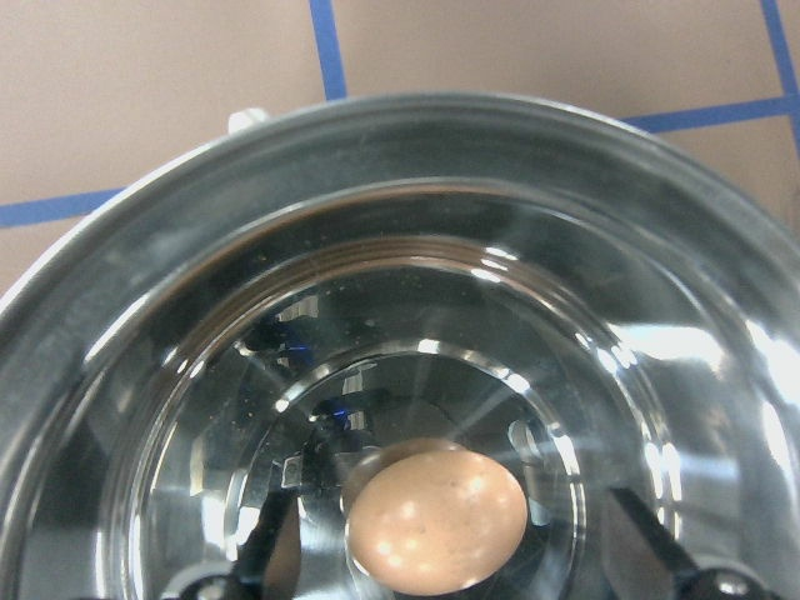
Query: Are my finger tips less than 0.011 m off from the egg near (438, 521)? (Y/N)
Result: N
